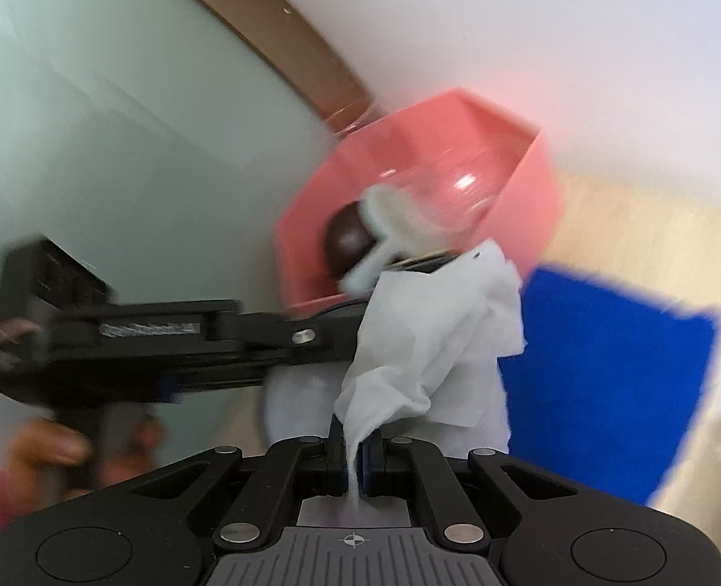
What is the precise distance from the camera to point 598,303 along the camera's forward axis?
0.240 m

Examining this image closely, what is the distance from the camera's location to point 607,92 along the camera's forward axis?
9.15 inches

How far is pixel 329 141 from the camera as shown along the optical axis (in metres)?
0.426

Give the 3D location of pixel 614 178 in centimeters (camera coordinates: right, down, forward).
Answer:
(23.4, -11.3, 28.2)

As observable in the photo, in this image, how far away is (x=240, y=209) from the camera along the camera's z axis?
0.388 m

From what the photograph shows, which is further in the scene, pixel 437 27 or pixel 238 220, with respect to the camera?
pixel 238 220

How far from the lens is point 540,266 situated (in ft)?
0.935

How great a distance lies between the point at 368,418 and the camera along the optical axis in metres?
0.105

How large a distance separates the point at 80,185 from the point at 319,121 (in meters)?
0.273

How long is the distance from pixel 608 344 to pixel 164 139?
425mm

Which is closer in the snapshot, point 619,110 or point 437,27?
point 619,110

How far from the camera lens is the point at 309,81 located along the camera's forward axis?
0.377 meters

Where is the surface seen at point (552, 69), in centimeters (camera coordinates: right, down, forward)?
(16.4, -19.8, 25.2)

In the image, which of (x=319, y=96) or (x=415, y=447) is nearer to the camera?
(x=415, y=447)

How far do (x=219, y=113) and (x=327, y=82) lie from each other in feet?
0.426

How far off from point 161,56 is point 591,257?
0.438m

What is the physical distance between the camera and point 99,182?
29.2cm

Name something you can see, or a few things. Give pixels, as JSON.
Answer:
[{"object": "white cloth", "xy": [434, 349]}, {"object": "container", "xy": [301, 410]}]
